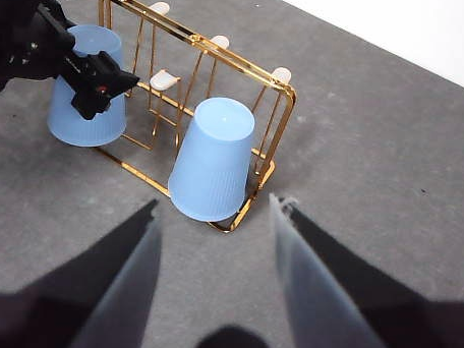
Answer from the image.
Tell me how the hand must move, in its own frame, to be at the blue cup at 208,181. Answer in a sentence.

In the end effector's own frame, reaching the blue cup at 208,181 takes a move of 17mm left, 133mm down and 271mm forward.

